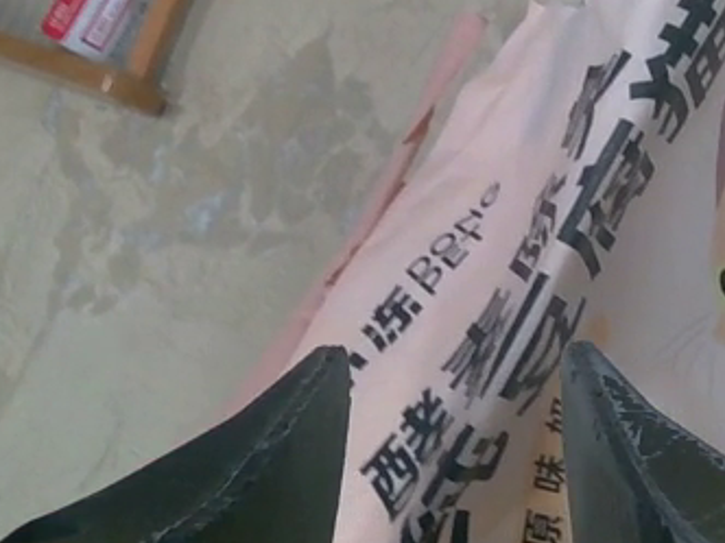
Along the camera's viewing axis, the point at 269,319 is 36.1 cm out.
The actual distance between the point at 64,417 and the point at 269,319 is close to 10.6 cm.
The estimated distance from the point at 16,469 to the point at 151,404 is 7.3 cm.
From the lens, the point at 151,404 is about 37.9 cm away.
